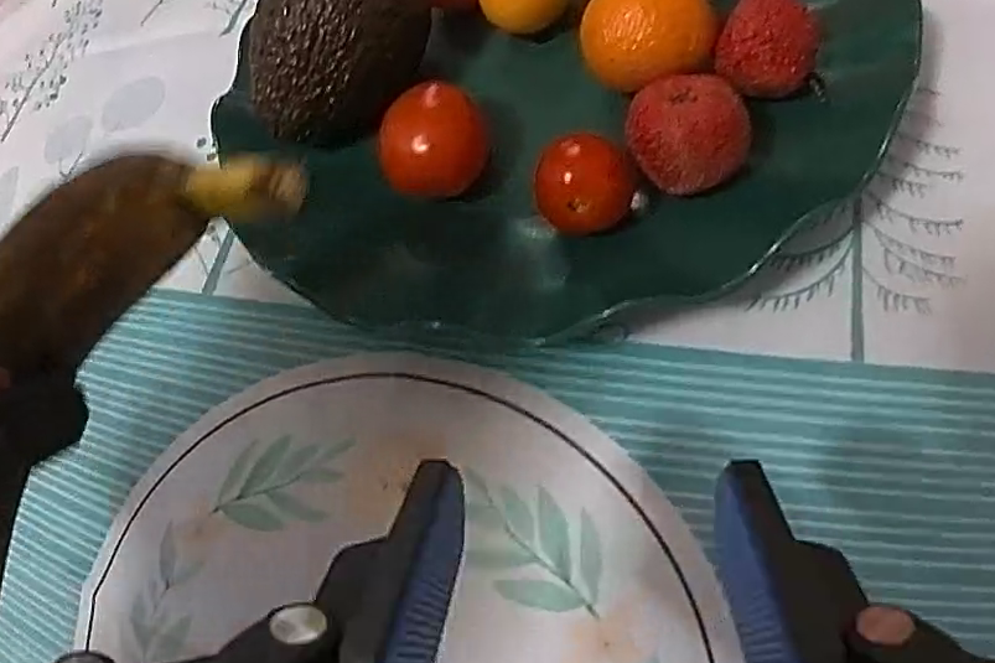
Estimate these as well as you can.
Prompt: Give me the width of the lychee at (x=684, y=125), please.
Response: 3.3 cm

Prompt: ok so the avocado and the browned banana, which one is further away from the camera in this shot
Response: the avocado

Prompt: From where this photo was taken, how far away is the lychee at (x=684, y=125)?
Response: 19.4 cm

